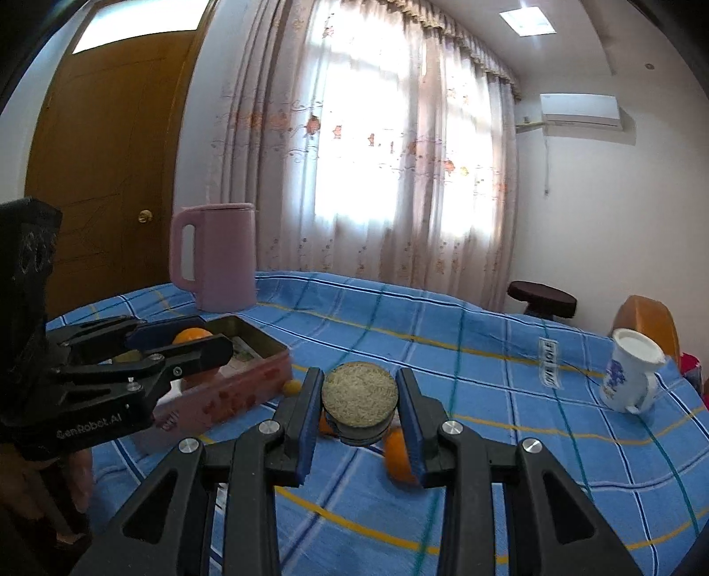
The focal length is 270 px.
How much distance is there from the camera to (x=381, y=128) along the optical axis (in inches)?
48.02

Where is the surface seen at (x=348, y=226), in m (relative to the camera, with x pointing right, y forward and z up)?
(-0.044, 1.344, 0.397)

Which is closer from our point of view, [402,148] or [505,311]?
[402,148]

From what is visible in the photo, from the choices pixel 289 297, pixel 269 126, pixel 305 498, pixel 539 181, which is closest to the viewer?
pixel 305 498

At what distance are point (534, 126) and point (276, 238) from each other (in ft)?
8.43

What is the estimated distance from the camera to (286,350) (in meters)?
0.29

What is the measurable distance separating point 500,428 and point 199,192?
3.817 feet

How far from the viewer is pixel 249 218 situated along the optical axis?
494 millimetres

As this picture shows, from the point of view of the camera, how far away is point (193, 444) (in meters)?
0.06

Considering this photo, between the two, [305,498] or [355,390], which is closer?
[355,390]

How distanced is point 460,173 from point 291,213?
1243 mm

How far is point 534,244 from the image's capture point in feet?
6.80

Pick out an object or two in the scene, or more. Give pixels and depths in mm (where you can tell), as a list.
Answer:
- small yellowish fruit (291,388)
- tin (231,390): 231 mm

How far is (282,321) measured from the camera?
0.47 metres

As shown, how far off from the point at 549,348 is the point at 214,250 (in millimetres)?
613

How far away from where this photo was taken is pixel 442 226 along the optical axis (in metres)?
1.68

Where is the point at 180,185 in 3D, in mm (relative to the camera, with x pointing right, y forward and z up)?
(-748, 890, 502)

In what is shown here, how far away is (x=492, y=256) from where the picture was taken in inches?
81.16
